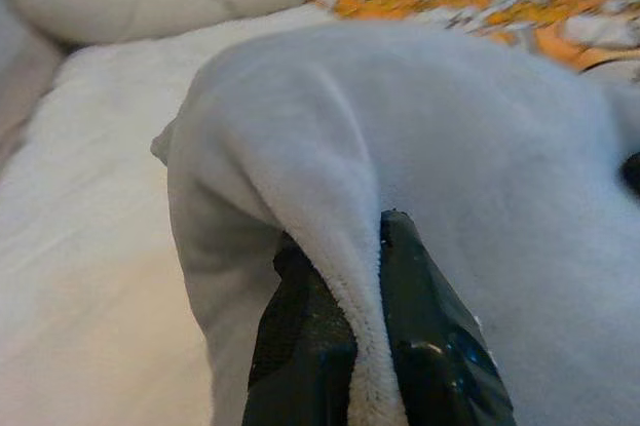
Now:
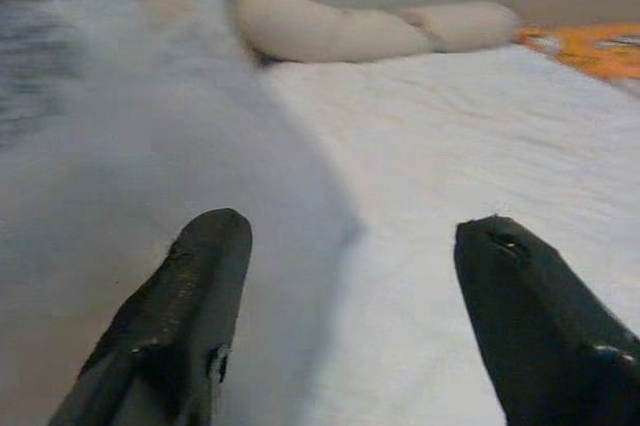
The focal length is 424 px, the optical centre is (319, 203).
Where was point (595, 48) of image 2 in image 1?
[365, 0]
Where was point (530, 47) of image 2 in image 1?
[317, 4]
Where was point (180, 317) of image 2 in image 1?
on the gripper
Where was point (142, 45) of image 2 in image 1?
out of view
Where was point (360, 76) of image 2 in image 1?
[158, 51]
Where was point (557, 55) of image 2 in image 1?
[335, 10]
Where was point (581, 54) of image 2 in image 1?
[353, 7]
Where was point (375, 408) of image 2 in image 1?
[101, 308]
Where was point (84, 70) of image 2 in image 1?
out of view
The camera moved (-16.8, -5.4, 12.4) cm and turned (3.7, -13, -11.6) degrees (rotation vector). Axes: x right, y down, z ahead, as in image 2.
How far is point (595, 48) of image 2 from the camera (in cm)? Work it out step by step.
In image 1: (365, 0)
Lens distortion: small
Corrected for the turn = (365, 0) rotated by (-3.7, 13, 11.6) degrees = (503, 45)
Shift in x = 503 − 595 = -92 px
Pixels from centre = 503 − 319 = 184 px
Depth = (focal length × move right − pixels from centre × move ahead) / shift = (424 × (-16.8) − 184 × 12.4) / (-92) = (-7123.2 − 2281.6) / (-92) = -9404.8 / (-92) = 102.2 cm
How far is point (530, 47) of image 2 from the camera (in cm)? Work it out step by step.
In image 1: (317, 4)
Lens distortion: small
Corrected for the turn = (317, 4) rotated by (-3.7, 13, 11.6) degrees = (451, 43)
Shift in x = 451 − 530 = -79 px
Pixels from centre = 451 − 319 = 132 px
Depth = (focal length × move right − pixels from centre × move ahead) / shift = (424 × (-16.8) − 132 × 12.4) / (-79) = (-7123.2 − 1636.8) / (-79) = -8760 / (-79) = 110.9 cm
